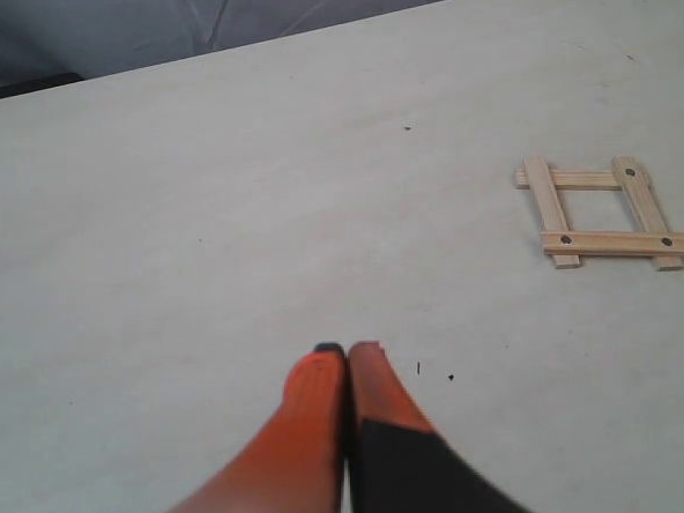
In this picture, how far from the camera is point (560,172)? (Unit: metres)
approximately 0.494 m

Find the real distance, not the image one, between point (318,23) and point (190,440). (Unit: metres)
approximately 0.601 m

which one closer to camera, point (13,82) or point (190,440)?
point (190,440)

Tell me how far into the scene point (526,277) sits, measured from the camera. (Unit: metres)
approximately 0.436 m

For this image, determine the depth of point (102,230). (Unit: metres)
approximately 0.483 m

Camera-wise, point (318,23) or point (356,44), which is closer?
point (356,44)

